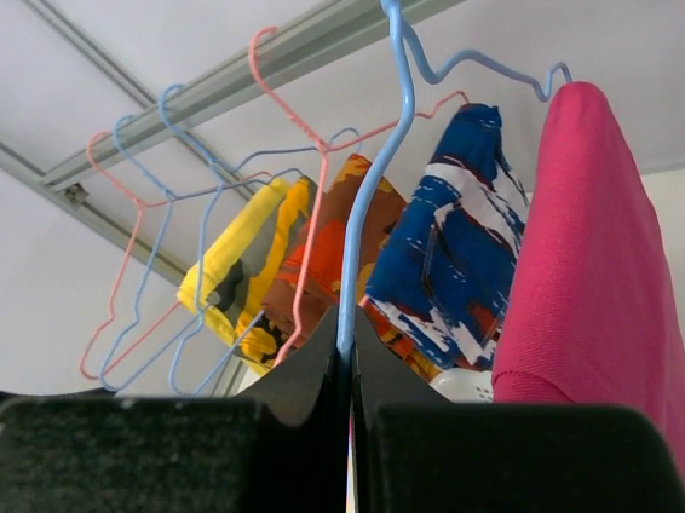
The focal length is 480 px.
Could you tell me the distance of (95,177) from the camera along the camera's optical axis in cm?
83.5

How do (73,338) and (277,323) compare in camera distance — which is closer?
(277,323)

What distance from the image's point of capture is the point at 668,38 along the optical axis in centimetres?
53.5

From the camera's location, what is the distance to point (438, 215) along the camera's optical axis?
476 mm

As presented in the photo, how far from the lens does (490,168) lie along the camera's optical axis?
0.520 meters

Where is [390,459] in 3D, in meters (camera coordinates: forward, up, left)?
(0.033, -0.014, -0.003)

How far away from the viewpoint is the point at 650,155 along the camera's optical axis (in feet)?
2.191

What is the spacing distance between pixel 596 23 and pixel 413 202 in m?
0.330

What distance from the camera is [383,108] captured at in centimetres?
78.5

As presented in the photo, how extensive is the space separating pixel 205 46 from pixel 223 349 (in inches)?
24.58

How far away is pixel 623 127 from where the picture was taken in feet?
2.126

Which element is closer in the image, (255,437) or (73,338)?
(255,437)

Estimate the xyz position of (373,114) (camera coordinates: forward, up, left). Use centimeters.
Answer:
(80.3, 24.3, -5.3)

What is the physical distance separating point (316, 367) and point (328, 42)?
27.9cm

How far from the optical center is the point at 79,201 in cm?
78.8

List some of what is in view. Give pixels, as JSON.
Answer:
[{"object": "blue hanger", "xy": [355, 226]}]

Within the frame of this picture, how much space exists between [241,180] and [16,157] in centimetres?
47.2

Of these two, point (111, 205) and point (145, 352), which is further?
point (145, 352)
